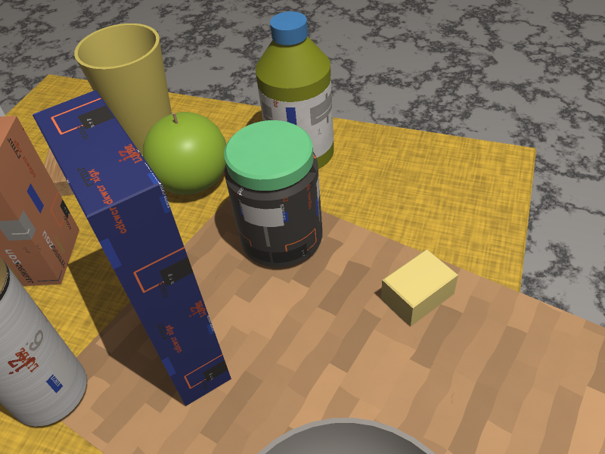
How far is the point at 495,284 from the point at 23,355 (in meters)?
0.334

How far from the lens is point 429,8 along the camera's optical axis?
258.3cm

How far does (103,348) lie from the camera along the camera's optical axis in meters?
0.431

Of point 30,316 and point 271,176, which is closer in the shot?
point 30,316

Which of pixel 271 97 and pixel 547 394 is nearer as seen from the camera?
pixel 547 394

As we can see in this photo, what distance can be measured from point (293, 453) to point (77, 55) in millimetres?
389

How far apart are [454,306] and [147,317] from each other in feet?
0.767

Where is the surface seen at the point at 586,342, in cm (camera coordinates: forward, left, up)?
(40.5, -20.2, -8.2)

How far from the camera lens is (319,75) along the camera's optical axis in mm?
477

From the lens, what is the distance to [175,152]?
485 mm

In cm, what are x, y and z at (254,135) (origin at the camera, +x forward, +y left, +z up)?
(42.3, 3.6, 6.8)

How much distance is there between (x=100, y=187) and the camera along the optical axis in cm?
26.2

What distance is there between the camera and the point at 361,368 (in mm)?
405

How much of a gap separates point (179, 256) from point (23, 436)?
0.202m

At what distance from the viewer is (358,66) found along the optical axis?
7.611 ft

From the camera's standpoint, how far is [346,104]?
2.155 m

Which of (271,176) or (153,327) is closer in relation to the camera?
(153,327)
